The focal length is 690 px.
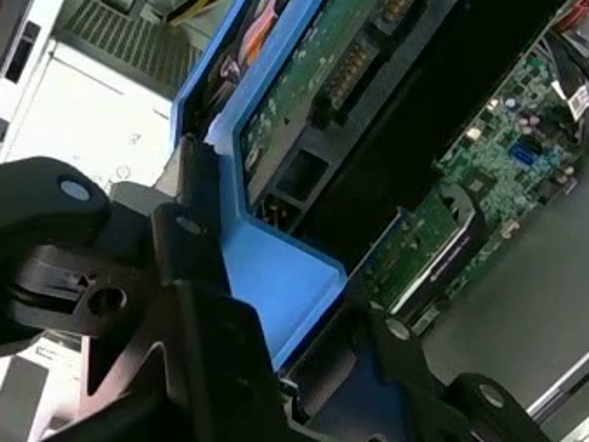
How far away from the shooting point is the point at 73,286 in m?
0.103

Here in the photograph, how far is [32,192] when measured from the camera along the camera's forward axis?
96mm

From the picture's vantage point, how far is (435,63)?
0.441 feet

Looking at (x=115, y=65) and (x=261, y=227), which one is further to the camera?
(x=115, y=65)

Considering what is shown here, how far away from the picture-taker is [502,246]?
521mm

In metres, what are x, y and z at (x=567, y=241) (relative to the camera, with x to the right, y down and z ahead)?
(0.174, 0.014, 0.468)

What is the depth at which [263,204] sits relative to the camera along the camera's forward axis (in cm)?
14.3

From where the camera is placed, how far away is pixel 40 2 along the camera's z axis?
0.864 ft

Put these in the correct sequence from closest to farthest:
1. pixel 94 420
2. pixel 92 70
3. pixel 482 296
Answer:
pixel 94 420 → pixel 92 70 → pixel 482 296

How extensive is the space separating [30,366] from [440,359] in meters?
0.309

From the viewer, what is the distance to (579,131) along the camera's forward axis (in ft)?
1.423

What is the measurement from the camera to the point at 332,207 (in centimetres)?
14.3

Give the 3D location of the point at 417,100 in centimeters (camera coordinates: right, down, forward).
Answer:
(2.3, -2.3, 13.7)

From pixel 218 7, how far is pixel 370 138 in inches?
12.37

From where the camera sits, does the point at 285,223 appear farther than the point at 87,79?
No

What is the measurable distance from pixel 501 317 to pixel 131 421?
443 millimetres

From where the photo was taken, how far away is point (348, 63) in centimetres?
13.7

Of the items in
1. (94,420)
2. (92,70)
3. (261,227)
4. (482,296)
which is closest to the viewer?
(94,420)

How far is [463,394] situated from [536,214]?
0.414 metres

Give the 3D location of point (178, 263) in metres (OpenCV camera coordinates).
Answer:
(-0.017, 0.006, 0.100)

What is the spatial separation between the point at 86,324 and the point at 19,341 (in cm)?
1.1

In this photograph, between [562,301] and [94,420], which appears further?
[562,301]
